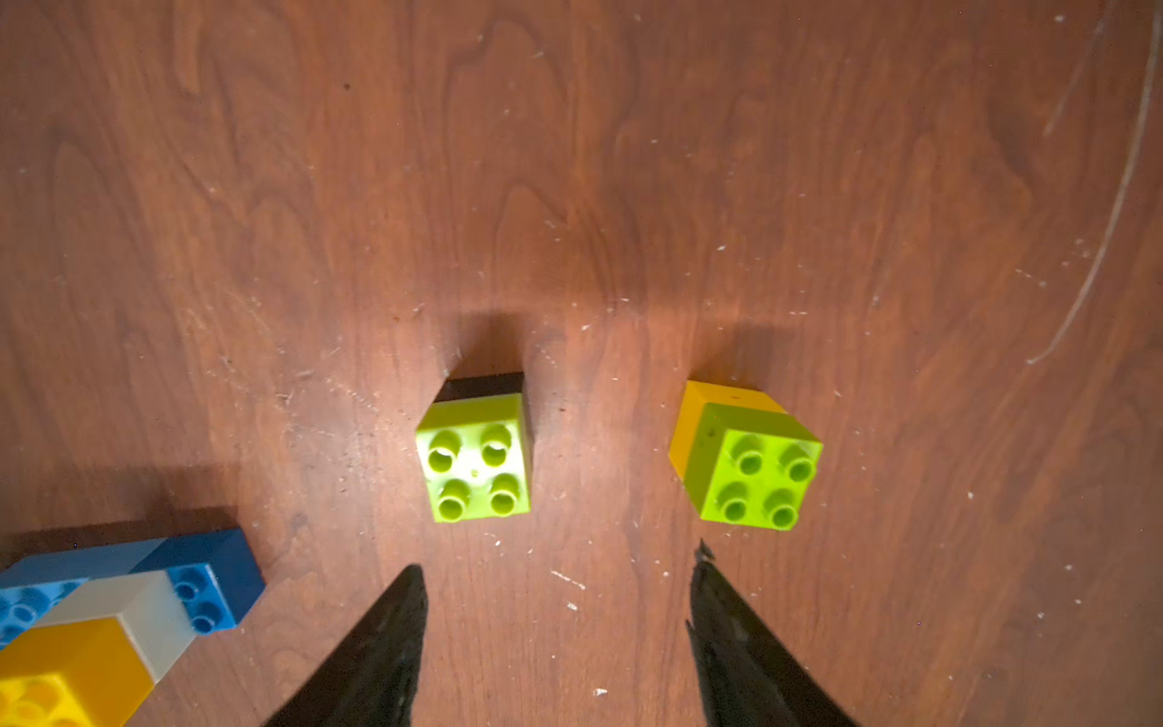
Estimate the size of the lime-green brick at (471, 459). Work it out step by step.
Actual size ≈ 3.2 cm
Edge pixels: (422, 465), (530, 452)
Size in pixels = √((530 - 422)² + (465 - 452)²) = 109 px
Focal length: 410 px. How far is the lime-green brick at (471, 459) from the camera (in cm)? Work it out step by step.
Distance = focal length · actual size / size in pixels = 410 · 3.2 / 109 = 12.0 cm
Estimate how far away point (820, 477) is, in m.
0.18
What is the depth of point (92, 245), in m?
0.14
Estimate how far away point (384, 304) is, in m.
0.15
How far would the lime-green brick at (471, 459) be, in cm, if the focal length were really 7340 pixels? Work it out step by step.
Distance = focal length · actual size / size in pixels = 7340 · 3.2 / 109 = 215.5 cm
